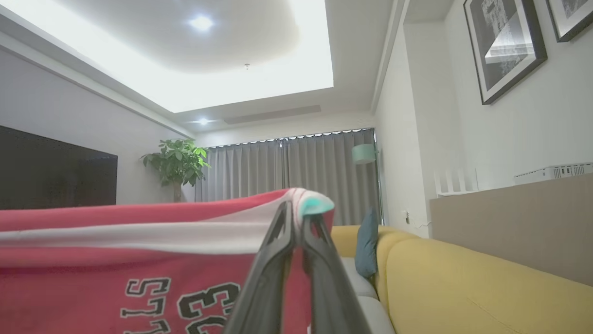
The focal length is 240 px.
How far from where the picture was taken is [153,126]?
130.11 inches

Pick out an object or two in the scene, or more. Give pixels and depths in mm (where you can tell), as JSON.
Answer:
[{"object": "yellow sofa", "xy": [470, 286], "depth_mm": 488}, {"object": "garment", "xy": [105, 266]}]

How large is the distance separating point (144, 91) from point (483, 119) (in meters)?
3.31

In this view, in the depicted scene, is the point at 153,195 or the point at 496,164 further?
the point at 153,195

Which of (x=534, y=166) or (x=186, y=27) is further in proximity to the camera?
(x=186, y=27)

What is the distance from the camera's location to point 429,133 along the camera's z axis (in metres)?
1.62

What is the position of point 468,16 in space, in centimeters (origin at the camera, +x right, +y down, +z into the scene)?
(95.9, -84.0, 136.9)

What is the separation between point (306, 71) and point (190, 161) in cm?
196.1

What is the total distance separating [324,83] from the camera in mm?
2983

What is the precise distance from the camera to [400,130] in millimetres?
2096

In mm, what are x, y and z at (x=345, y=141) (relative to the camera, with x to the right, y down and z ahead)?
(751, -382, 3763)

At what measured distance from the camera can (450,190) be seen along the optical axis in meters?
1.46

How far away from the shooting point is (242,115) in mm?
3799

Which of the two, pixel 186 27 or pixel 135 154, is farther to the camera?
pixel 135 154

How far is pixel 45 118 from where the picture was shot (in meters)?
2.06

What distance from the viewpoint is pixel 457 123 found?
5.225ft

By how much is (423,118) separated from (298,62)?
151.4 centimetres

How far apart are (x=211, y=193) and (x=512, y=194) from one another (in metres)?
3.93
